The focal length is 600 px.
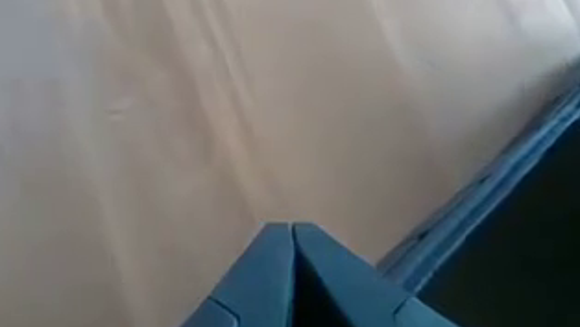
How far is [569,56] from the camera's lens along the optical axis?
21.5 centimetres

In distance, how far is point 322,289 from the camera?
82 mm

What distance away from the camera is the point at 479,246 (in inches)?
6.47

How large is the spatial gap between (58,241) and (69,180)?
0.01 m

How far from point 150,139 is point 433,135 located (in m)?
0.08

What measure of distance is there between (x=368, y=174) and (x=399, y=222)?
0.01 meters

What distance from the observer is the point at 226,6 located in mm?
147

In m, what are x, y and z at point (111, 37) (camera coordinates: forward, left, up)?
(0.128, 0.039, 0.028)

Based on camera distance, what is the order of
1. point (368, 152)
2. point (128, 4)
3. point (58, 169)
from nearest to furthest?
1. point (58, 169)
2. point (128, 4)
3. point (368, 152)

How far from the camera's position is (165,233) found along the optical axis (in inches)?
4.72

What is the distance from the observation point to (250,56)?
14.5 cm

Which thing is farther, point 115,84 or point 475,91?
point 475,91

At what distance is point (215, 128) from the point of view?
0.440 feet

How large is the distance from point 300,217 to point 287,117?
0.081 feet

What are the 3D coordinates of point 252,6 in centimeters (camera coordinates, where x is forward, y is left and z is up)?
(15.1, 1.0, 4.0)

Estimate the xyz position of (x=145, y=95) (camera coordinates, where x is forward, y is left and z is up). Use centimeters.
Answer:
(12.8, 3.2, 1.5)

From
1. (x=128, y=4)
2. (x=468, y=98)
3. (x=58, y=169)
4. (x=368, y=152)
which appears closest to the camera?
(x=58, y=169)

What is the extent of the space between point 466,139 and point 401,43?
1.30 inches

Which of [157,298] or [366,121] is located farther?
[366,121]

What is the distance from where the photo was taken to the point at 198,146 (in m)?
0.13

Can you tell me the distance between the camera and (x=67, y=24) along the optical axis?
4.88 inches

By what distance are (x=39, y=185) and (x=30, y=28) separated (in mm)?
34

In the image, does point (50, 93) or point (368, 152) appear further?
point (368, 152)
